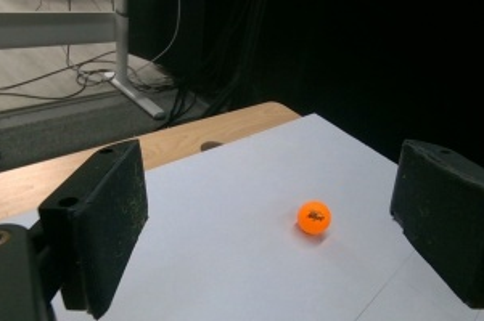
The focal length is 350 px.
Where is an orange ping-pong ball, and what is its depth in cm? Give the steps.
Location: (314, 212)
Edges: (298, 217), (330, 217)
Size in pixels = 330 - 298 = 32 px
Physical size: about 3.8 cm
Depth = focal length * physical size / size in pixels = 350 * 3.8 / 32 = 41.6 cm
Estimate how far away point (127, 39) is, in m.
1.894
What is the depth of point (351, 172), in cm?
57.0
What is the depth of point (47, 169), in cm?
44.9
